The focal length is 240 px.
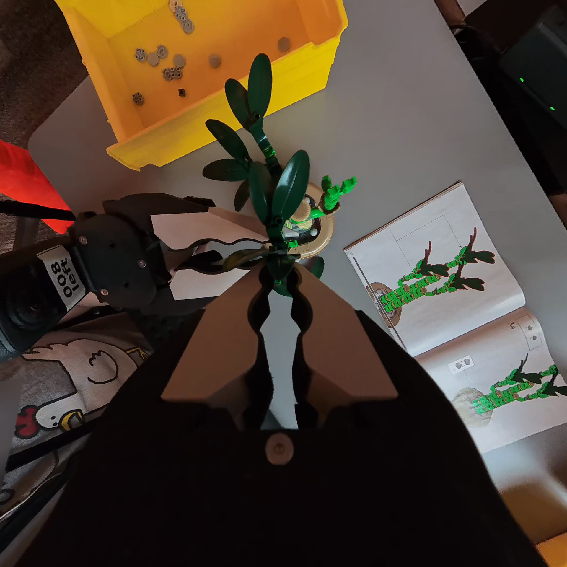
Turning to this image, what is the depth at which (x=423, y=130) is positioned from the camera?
31.7 centimetres

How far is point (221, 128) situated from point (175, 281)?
0.114m

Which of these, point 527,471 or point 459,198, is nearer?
point 459,198

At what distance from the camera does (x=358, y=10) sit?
30.4 centimetres

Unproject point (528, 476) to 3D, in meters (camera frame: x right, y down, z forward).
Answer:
(0.383, 0.303, 0.373)

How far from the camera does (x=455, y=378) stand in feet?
1.174

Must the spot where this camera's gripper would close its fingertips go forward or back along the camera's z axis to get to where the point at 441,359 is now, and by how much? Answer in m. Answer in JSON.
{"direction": "forward", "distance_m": 0.201}

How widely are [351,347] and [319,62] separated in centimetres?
32.1

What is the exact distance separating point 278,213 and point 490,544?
12.5 cm

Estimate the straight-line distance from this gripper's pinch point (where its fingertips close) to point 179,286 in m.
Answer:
0.083

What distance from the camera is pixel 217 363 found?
0.240 feet

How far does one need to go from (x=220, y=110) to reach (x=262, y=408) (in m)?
0.420

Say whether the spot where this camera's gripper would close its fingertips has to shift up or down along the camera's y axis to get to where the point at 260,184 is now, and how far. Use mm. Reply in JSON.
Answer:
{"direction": "up", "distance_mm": 37}

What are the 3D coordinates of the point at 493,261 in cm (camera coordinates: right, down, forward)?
(29.0, -3.0, 32.9)

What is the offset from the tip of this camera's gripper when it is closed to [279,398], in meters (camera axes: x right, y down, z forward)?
(-0.005, 0.206, 0.247)

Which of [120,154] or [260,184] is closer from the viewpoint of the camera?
[260,184]

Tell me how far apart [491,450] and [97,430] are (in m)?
0.537

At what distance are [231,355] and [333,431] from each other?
0.037m

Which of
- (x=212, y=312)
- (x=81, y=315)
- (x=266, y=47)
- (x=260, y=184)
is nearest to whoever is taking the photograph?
(x=212, y=312)

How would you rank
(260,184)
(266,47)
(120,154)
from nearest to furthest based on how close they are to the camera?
(260,184) < (120,154) < (266,47)

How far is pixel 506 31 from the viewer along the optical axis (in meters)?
0.288

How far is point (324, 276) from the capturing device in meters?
0.361

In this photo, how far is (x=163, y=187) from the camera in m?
0.367

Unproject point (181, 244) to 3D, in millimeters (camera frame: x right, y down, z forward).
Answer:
(-72, -27, 168)

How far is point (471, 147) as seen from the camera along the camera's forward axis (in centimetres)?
31.3

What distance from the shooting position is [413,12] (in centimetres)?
29.8

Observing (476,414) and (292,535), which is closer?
(292,535)
